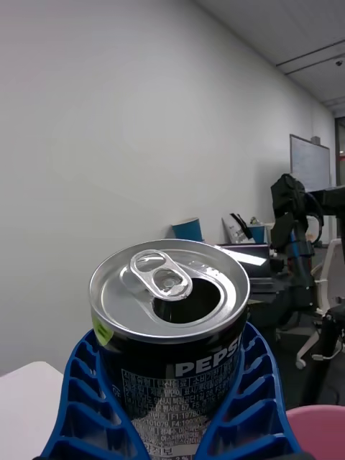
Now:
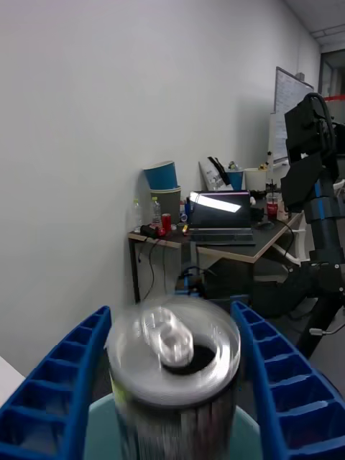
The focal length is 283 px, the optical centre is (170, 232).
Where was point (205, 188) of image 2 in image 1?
[228, 242]
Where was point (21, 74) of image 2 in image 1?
[78, 153]
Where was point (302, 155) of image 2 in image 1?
[285, 213]
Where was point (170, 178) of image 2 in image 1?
[195, 232]
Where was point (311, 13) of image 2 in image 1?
[319, 88]
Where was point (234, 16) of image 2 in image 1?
[249, 96]
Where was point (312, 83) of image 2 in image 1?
[328, 144]
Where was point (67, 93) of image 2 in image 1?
[111, 165]
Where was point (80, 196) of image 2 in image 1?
[117, 248]
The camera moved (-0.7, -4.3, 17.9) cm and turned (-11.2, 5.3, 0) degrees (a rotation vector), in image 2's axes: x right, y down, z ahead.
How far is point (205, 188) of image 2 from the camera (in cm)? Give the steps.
Same point in image 1: (228, 242)
Lens distortion: small
With the camera's turn undone = (228, 242) rotated by (11.2, -5.3, 0) degrees = (202, 187)
Shift in x = 202 - 205 = -3 px, too small to triangulate
Estimated depth ≈ 239.2 cm
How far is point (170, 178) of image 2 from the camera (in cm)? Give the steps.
Same point in image 1: (195, 232)
Lens distortion: small
With the camera's turn undone = (195, 232) rotated by (11.2, -5.3, 0) degrees = (169, 176)
Shift in y = 176 - 178 = -2 px, too small to triangulate
Estimated depth ≈ 171.4 cm
